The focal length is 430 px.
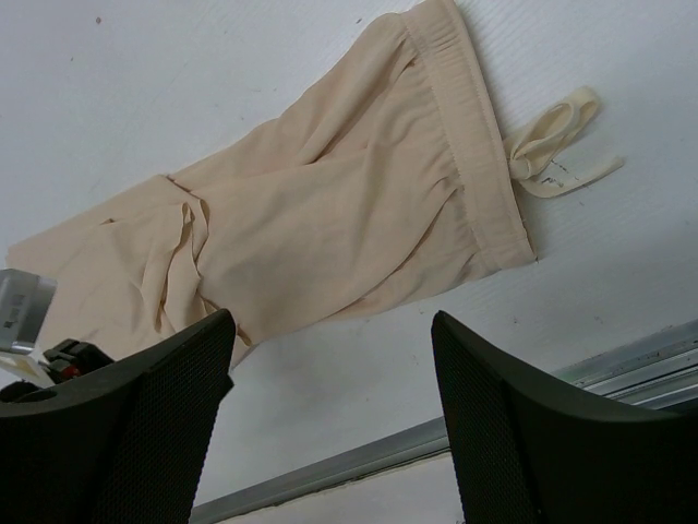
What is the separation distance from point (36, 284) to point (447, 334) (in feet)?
0.757

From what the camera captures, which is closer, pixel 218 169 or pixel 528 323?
pixel 528 323

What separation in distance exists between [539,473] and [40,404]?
79 millimetres

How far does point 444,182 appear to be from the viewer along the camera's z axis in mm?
292

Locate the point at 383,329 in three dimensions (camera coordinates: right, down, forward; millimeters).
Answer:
(30, 53, 373)

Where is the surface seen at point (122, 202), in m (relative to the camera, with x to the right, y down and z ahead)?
(-0.242, -0.071, 0.453)

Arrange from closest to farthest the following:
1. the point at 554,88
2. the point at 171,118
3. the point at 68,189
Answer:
the point at 554,88 < the point at 171,118 < the point at 68,189

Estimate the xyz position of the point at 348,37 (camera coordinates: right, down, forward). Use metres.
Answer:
(-0.001, -0.170, 0.313)

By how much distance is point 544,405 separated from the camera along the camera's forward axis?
0.069 metres

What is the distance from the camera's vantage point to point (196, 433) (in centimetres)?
11.3

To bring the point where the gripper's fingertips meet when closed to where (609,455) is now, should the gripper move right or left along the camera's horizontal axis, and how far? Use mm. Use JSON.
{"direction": "right", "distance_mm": 37}

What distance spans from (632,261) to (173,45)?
40.5cm

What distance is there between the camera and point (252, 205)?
376 mm

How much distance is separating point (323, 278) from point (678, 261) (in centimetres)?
25.5

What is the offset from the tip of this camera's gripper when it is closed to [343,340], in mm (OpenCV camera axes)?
(0, 49, 244)

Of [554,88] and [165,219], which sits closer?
[554,88]

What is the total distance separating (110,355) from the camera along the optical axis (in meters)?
0.527

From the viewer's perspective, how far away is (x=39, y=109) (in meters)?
0.468

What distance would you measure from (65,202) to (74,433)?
531mm

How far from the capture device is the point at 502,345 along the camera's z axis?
33.4 cm

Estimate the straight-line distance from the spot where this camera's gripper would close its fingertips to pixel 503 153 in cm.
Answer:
18.1

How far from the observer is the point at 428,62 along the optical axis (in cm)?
28.1

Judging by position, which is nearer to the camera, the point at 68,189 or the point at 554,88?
the point at 554,88

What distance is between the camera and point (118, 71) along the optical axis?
0.409 metres

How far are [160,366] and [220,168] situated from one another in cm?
32.6

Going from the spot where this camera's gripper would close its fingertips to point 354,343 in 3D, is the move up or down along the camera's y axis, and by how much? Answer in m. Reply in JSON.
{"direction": "down", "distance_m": 0.051}

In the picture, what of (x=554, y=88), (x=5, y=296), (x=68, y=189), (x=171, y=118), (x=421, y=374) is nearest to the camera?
(x=5, y=296)
